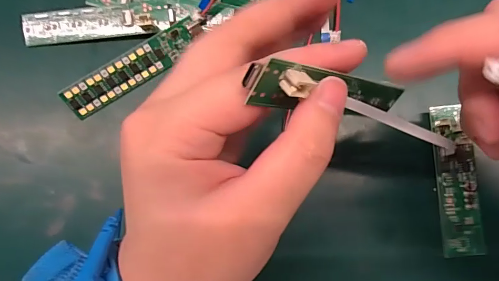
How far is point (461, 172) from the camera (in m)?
0.20
